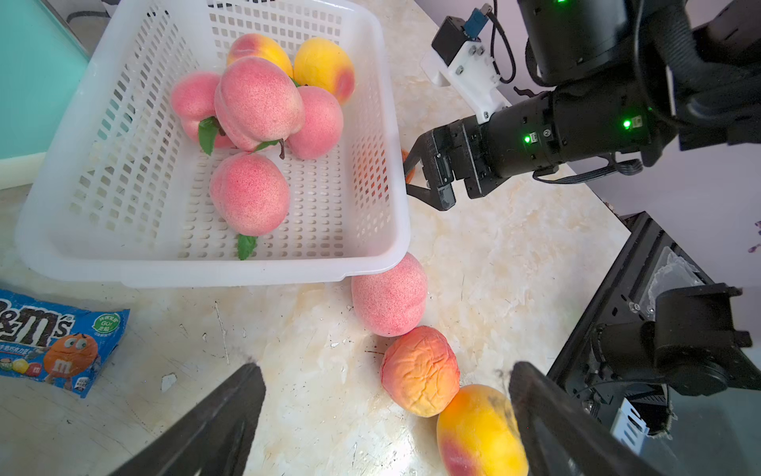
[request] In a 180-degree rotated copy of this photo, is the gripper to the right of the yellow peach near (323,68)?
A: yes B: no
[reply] B
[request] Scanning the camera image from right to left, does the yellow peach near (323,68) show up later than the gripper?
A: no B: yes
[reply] B
